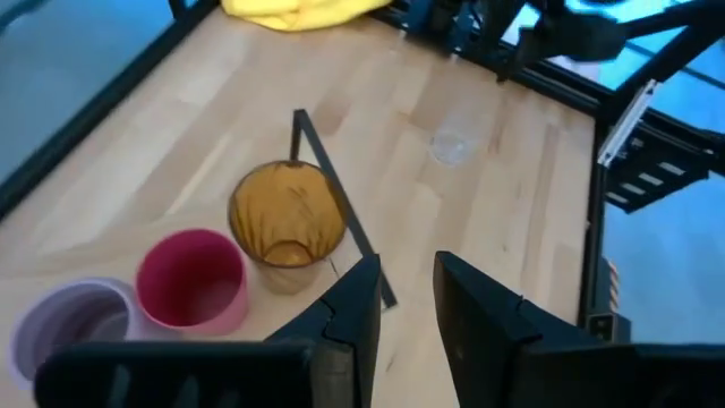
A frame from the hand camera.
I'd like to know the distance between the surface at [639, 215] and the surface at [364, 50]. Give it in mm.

approximately 1803 millimetres

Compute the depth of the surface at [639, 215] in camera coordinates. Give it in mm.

approximately 1798 millimetres

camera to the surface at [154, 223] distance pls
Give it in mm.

approximately 399 millimetres

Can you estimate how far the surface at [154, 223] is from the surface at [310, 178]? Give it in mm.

approximately 211 millimetres

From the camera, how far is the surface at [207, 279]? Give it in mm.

approximately 354 millimetres

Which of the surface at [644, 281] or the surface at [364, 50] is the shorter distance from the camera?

the surface at [364, 50]

